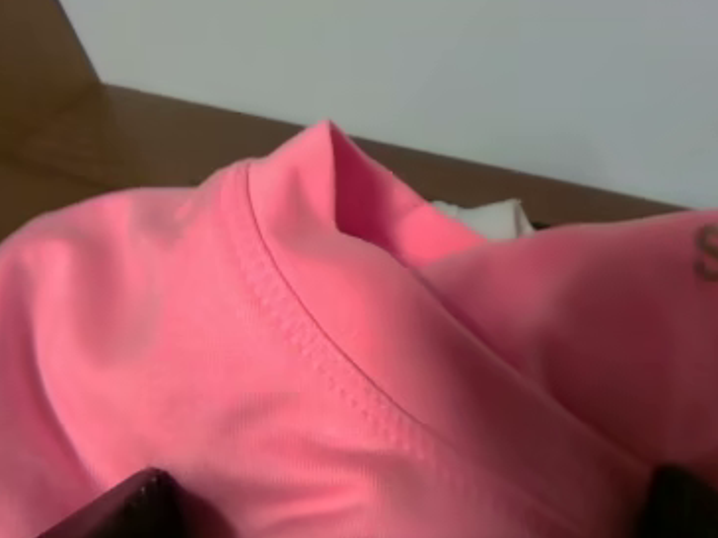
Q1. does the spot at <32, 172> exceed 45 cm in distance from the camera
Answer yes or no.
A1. No.

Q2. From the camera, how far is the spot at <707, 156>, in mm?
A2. 233 mm.

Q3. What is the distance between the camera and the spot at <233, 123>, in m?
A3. 0.344 m.

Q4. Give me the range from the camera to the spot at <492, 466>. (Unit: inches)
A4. 3.4 in.

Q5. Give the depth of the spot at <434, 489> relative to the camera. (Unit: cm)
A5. 8.7 cm.

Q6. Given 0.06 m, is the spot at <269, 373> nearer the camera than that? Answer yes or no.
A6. No.

